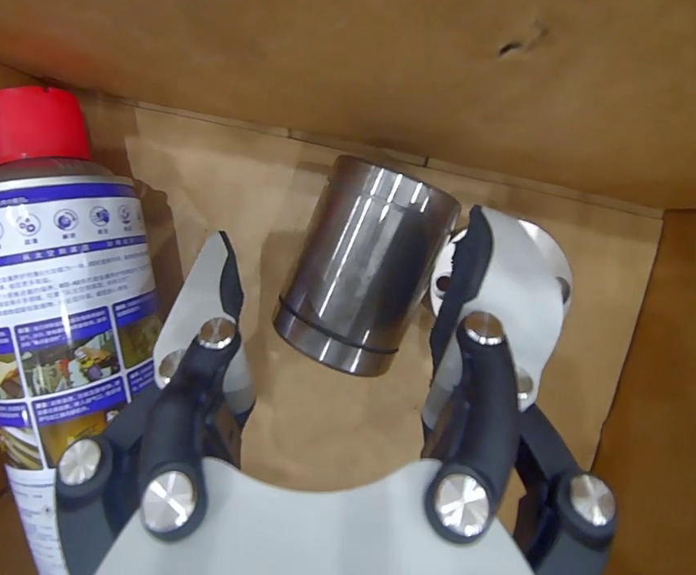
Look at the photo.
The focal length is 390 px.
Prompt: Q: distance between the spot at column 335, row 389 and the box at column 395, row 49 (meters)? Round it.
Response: 0.16 m

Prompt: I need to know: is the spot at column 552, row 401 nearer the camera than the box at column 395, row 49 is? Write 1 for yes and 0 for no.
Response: 0

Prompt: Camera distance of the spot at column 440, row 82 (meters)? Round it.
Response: 0.08 m

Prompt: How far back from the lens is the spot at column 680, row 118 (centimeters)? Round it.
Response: 7 cm

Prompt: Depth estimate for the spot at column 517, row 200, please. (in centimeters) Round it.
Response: 17 cm

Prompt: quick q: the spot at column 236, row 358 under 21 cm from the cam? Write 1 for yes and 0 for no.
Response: 1

